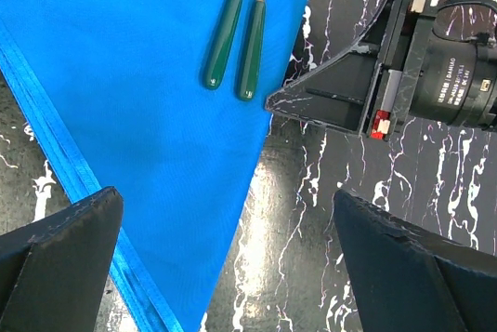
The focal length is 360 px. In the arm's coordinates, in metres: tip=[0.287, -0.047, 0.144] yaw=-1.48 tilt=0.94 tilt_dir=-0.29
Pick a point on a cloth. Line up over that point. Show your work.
Cloth: at (98, 16)
Going straight down, the gripper lands at: (148, 173)
Offset right in the picture ~ -0.037 m
Offset up in the picture ~ 0.109 m
Picture right, in the arm's axes = (cos(yaw), sin(yaw)) = (cos(-1.48), sin(-1.48)) = (0.091, -0.996)
Picture up, in the arm's axes = (-sin(yaw), cos(yaw)) = (0.996, 0.091)
Move = offset right * picture right + offset up * picture up = -0.037 * (0.091, -0.996) + 0.109 * (0.996, 0.091) = (0.105, 0.047) m
Target = tip + move = (0.287, -0.047) + (0.105, 0.047) = (0.392, 0.000) m
Distance to move = sqrt(0.105**2 + 0.047**2) = 0.115 m
Lined up before the move (within 0.02 m)? 0.115 >= 0.02, so no
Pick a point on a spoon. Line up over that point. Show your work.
Spoon: at (255, 44)
Going straight down, the gripper lands at: (148, 173)
Offset right in the picture ~ 0.083 m
Offset up in the picture ~ 0.103 m
Picture right, in the arm's axes = (cos(yaw), sin(yaw)) = (cos(-1.48), sin(-1.48)) = (0.091, -0.996)
Picture up, in the arm's axes = (-sin(yaw), cos(yaw)) = (0.996, 0.091)
Move = offset right * picture right + offset up * picture up = 0.083 * (0.091, -0.996) + 0.103 * (0.996, 0.091) = (0.110, -0.073) m
Target = tip + move = (0.287, -0.047) + (0.110, -0.073) = (0.397, -0.120) m
Distance to move = sqrt(0.110**2 + (-0.073)**2) = 0.132 m
Lined up before the move (within 0.02 m)? 0.132 >= 0.02, so no
